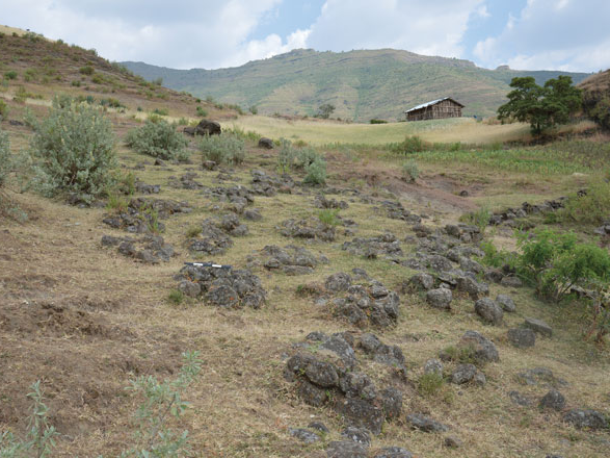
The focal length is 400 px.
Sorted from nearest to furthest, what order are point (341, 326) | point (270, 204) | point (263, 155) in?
point (341, 326), point (270, 204), point (263, 155)

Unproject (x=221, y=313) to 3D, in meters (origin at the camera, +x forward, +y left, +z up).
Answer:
(4.08, 0.86, -0.87)

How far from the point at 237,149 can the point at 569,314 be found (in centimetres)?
1095

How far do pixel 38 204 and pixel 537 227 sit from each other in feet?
36.8

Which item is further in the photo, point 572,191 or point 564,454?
point 572,191

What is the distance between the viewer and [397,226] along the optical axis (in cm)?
882

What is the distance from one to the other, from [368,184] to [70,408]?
42.5ft

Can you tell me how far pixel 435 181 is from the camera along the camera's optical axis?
670 inches

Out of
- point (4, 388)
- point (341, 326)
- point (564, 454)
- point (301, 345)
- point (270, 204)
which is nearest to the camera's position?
point (4, 388)

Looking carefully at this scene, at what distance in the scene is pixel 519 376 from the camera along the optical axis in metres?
3.79

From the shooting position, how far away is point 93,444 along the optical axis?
2.03 meters

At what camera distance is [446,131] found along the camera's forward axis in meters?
36.6

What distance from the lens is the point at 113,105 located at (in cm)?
2699

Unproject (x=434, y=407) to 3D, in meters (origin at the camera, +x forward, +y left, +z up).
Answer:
(3.21, -1.01, -1.39)

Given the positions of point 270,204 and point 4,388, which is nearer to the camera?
point 4,388

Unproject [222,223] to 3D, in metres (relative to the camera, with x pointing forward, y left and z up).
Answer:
(6.92, 1.44, 0.10)

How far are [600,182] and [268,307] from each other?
44.7ft

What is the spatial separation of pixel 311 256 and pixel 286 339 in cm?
243

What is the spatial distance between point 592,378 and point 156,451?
4.14m

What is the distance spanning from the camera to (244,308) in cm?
432

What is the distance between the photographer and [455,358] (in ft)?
12.8

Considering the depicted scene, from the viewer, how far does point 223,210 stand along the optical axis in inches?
306

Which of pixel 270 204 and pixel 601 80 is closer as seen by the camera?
pixel 270 204
